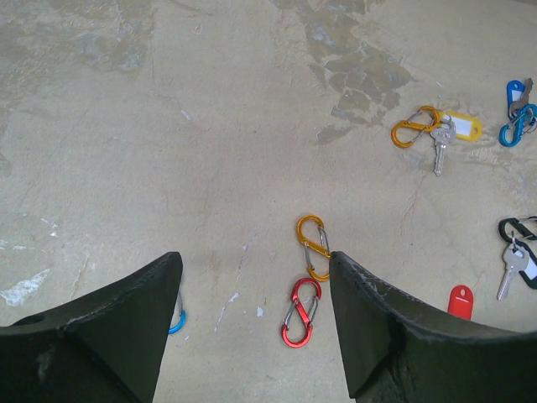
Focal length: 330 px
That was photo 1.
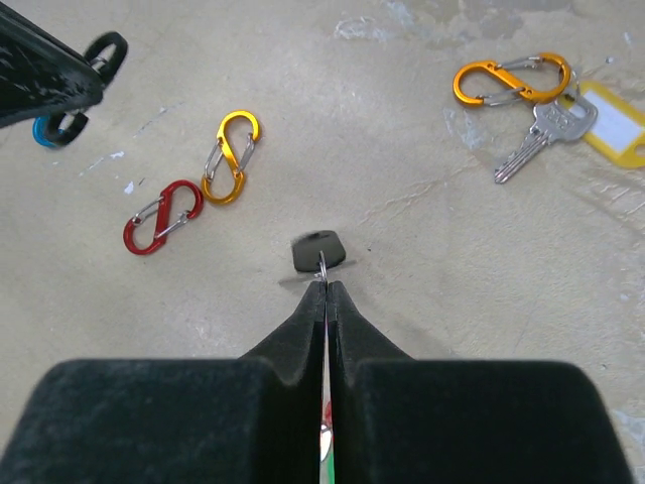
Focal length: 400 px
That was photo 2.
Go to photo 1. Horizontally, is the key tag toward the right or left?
right

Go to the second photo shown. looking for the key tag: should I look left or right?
right

